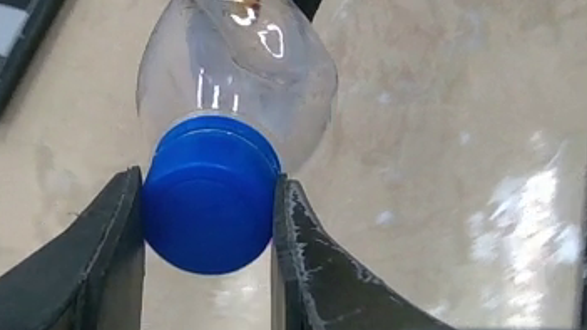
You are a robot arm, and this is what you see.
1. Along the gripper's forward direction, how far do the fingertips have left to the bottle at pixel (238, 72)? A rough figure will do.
4 cm.
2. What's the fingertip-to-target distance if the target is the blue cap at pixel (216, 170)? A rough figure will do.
2 cm.
